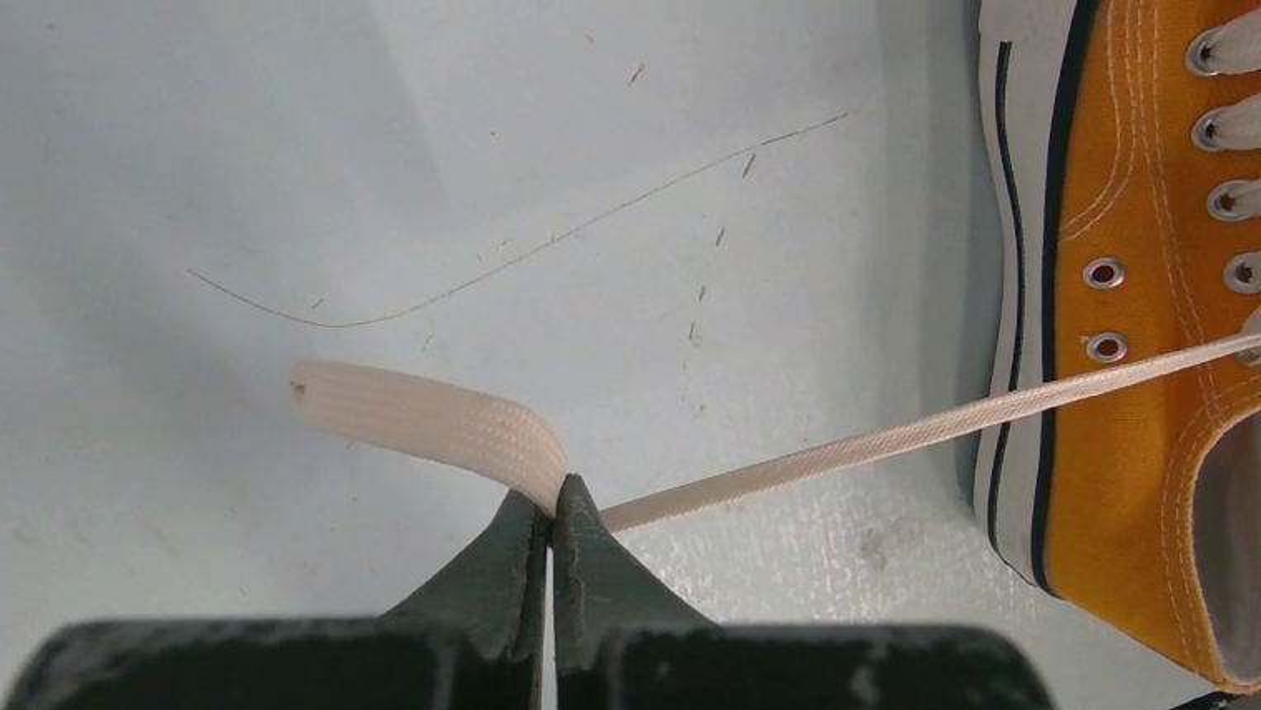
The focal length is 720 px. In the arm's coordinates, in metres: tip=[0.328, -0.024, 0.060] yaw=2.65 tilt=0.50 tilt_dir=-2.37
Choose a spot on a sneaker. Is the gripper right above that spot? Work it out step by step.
Sneaker: pixel (1148, 333)
Spot straight below the gripper: (520, 387)
Gap right in the picture ~ 0.151 m
Gap up in the picture ~ 0.022 m
Picture right, in the arm's axes = (cos(yaw), sin(yaw)) = (cos(2.65), sin(2.65)) = (-0.882, 0.472)
Picture up, in the arm's axes = (-sin(yaw), cos(yaw)) = (-0.472, -0.882)
Move = gap right * picture right + gap up * picture up = 0.151 * (-0.882, 0.472) + 0.022 * (-0.472, -0.882) = (-0.144, 0.052) m
Goal = tip + move = (0.328, -0.024) + (-0.144, 0.052) = (0.184, 0.028) m
Length of the move = sqrt((-0.144)**2 + 0.052**2) = 0.153 m
Lined up (within 0.02 m)? 0.153 >= 0.02, so no
